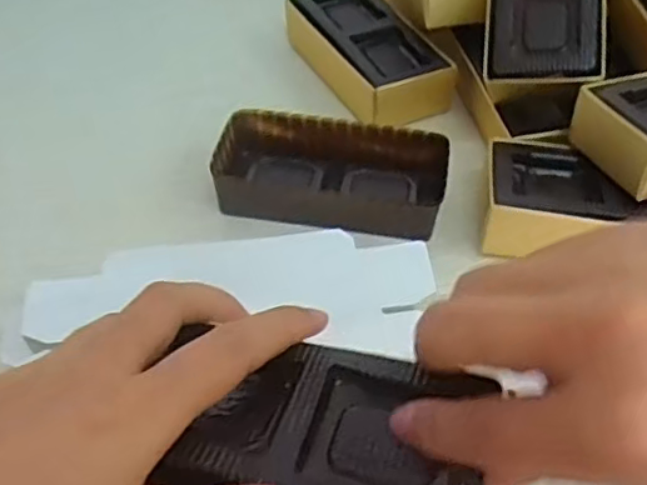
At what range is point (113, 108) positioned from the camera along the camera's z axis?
44.2cm

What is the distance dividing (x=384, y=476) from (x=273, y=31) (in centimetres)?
37.0

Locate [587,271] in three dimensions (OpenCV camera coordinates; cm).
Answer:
(5.7, 0.6, 16.1)

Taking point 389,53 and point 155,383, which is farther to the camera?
point 389,53

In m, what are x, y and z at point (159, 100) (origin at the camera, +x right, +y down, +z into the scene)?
(-0.099, -0.085, 0.450)

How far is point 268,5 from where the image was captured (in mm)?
532

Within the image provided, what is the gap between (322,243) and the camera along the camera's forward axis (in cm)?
30.6

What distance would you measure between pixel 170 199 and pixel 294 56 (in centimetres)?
15.1

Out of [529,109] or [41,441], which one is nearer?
[41,441]

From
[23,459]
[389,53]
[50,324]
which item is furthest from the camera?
[389,53]

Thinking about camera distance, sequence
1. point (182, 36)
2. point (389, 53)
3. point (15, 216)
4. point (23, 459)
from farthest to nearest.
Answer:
1. point (182, 36)
2. point (389, 53)
3. point (15, 216)
4. point (23, 459)

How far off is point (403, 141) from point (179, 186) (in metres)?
0.121

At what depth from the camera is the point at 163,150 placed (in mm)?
417

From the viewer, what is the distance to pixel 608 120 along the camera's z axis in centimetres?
33.9

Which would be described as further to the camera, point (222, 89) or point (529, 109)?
point (222, 89)

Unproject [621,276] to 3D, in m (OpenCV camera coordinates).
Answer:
(0.063, 0.007, 0.156)

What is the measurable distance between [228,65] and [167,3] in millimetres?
97

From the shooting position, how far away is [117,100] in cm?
44.8

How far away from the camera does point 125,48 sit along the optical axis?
0.490m

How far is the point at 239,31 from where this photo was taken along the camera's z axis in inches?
19.99

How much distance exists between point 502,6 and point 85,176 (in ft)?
0.773

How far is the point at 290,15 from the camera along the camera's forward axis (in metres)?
0.471
